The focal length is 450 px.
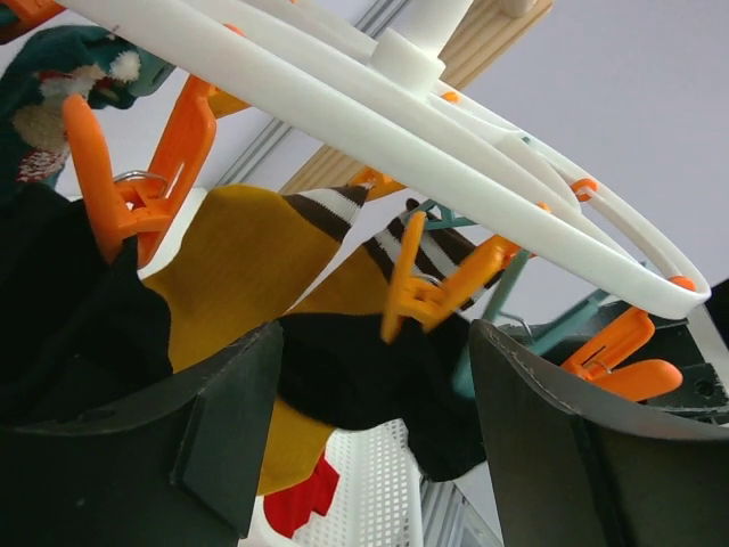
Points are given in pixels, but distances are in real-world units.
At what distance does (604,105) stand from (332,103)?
71.2 cm

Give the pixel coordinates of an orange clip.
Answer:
(439, 285)

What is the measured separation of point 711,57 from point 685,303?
26.47 inches

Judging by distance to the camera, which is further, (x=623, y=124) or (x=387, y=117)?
(x=623, y=124)

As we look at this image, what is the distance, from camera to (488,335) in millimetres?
127

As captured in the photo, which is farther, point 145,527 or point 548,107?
point 548,107

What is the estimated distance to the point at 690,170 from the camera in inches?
25.74

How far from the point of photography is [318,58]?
130 mm

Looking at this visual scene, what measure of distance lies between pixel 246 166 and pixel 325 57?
82.3 centimetres

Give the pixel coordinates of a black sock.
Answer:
(365, 376)

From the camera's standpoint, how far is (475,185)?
11.5 cm

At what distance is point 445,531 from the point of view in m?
0.800

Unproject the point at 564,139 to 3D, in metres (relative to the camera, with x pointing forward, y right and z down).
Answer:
(0.702, 0.308, -0.214)

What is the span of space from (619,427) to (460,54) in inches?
13.17

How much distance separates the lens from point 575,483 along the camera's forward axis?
68mm

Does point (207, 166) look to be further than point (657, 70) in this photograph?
Yes

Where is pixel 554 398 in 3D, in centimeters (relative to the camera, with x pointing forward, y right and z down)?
(8.2, 3.4, 2.3)

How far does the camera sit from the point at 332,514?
0.629 meters

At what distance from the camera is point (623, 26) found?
2.106 ft
